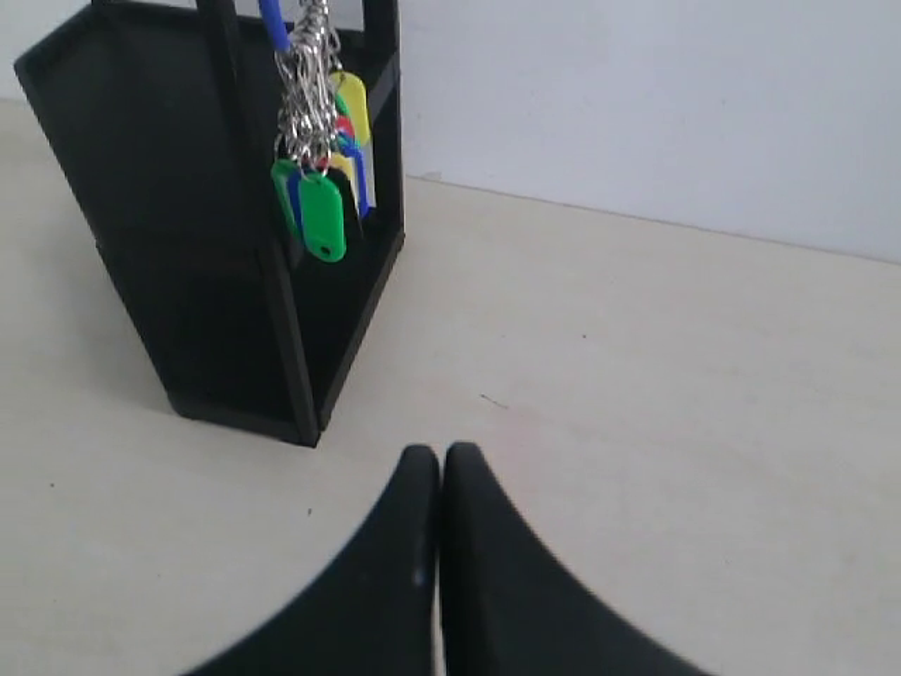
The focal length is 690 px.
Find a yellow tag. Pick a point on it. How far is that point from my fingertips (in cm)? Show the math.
Where the fingertips would meet: pixel (445, 494), depth ≈ 12.0 cm
Yellow tag: pixel (352, 88), depth ≈ 36.6 cm
Forward = object depth − fingertip depth = 36.6 − 12.0 = 24.6 cm
Right of the fingertips ≈ -5.0 cm
Down from the fingertips ≈ -14.8 cm
Straight-line distance = √(forward² + right² + down²) = √(24.6² + (-5.0)² + (-14.8)²) = 29.1 cm
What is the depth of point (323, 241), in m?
0.34
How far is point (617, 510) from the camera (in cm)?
45.4
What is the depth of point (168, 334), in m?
0.53
